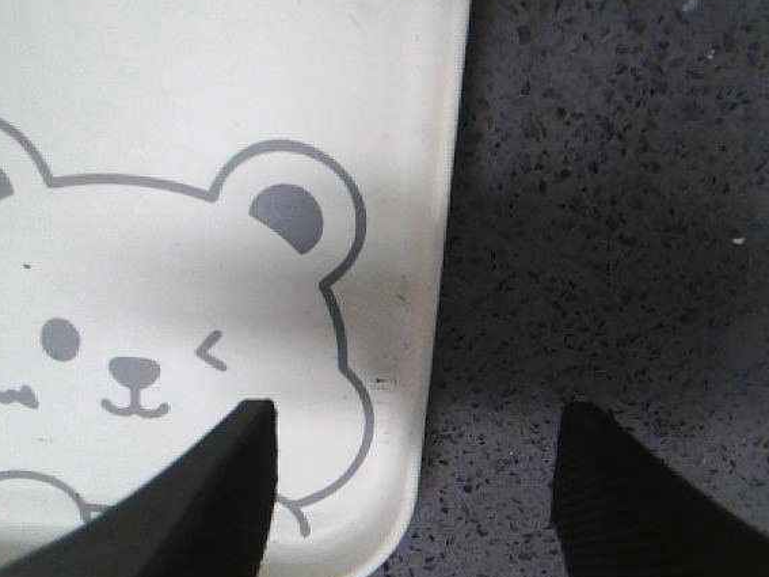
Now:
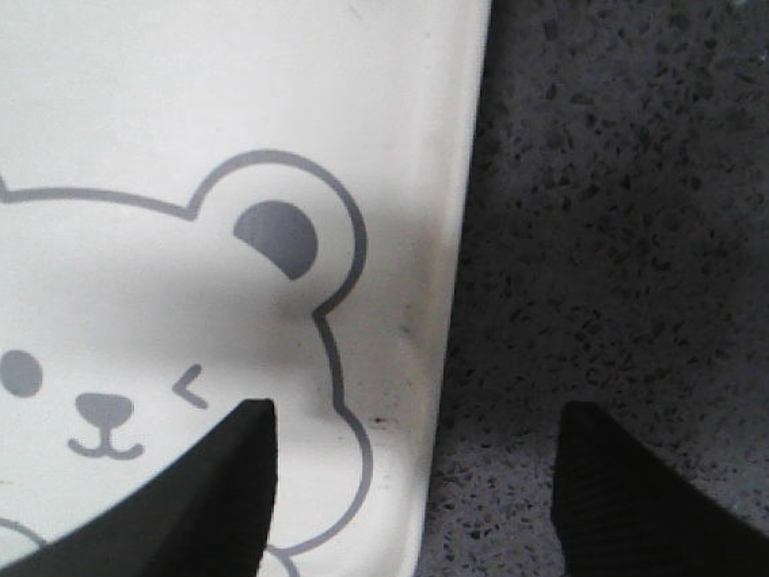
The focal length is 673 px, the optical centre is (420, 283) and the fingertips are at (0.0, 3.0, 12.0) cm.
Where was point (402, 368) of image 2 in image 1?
[399, 332]
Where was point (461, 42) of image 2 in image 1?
[446, 45]
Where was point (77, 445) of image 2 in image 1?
[110, 405]
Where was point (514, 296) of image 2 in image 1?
[498, 269]
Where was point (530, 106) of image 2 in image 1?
[508, 101]
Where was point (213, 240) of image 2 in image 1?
[232, 220]
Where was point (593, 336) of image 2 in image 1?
[569, 304]
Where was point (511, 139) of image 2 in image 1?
[492, 129]
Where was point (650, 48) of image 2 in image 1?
[611, 49]
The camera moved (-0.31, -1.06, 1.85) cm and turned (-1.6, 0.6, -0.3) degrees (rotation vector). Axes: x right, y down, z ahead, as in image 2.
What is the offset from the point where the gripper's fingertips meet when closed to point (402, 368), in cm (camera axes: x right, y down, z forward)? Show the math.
In image 1: (399, 332)
Lens distortion: small
Corrected for the turn = (399, 332) rotated by (1.6, -0.6, 0.3) degrees = (392, 313)
Disparity in y = 313 − 368 = -55 px
Pixels from centre = 313 − 283 = 30 px
Depth = (focal length × move down − pixels from centre × move ahead) / disparity = (673 × (-1.06) − 30 × 1.85) / (-55) = (-713.38 − 55.5) / (-55) = -768.88 / (-55) = 14.0 cm
Right of the camera = (x − centre x) × depth / focal length = (402 − 420) × 14.0 / 673 = -0.4 cm
Down from the camera = (y − centre y) × depth / focal length = (368 − 283) × 14.0 / 673 = 1.8 cm
Offset = (right, down, depth) − fingertips = (-0.4, 1.8, 14.0) − (0.0, 3.0, 12.0) = (-0.4, -1.2, 2.0) cm
Between the fingers? no
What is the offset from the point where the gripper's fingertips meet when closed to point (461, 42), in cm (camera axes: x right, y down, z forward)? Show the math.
In image 1: (446, 45)
Lens distortion: small
Corrected for the turn = (446, 45) rotated by (1.6, -0.6, 0.3) degrees = (440, 24)
Disparity in x = 440 − 461 = -21 px
Pixels from centre = 440 − 420 = 20 px
Depth = (focal length × move right − pixels from centre × move ahead) / disparity = (673 × (-0.31) − 20 × 1.85) / (-21) = (-208.63 − 37) / (-21) = -245.63 / (-21) = 11.7 cm
Right of the camera = (x − centre x) × depth / focal length = (461 − 420) × 11.7 / 673 = 0.7 cm
Down from the camera = (y − centre y) × depth / focal length = (42 − 283) × 11.7 / 673 = -4.2 cm
Offset = (right, down, depth) − fingertips = (0.7, -4.2, 11.7) − (0.0, 3.0, 12.0) = (0.7, -7.2, -0.3) cm
Between the fingers? no
